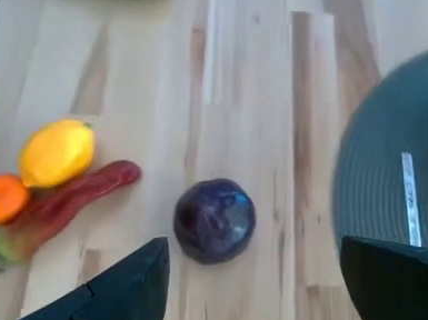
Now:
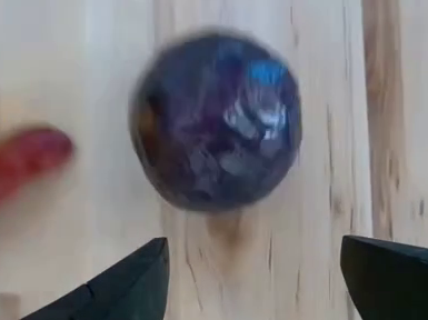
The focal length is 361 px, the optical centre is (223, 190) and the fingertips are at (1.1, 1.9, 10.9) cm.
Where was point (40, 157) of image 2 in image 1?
[125, 176]
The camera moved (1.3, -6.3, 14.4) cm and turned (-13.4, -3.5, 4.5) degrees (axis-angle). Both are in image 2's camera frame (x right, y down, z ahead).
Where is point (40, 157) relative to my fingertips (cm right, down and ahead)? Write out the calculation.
Same point in image 1: (125, 176)
Lens distortion: small
Corrected for the turn = (125, 176) rotated by (13.4, 3.5, -4.5) degrees = (141, 97)
Parallax in x = 141 − 40 = 101 px
Pixels from centre = 141 − 223 = -82 px
Depth = (focal length × move right − pixels from centre × move ahead) / parallax = (361 × 1.3 − (-82) × 14.4) / 101 = (469.3 − (-1180.8)) / 101 = 1650.1 / 101 = 16.3 cm
Right of the camera = (x − centre x) × depth / focal length = (40 − 223) × 16.3 / 361 = -8.3 cm
Down from the camera = (y − centre y) × depth / focal length = (157 − 190) × 16.3 / 361 = -1.5 cm
From the fingertips = (right, down, depth) − fingertips = (-8.3, -1.5, 16.3) − (1.1, 1.9, 10.9) = (-9.4, -3.4, 5.4) cm
Would closing now pinch that exact spot? no
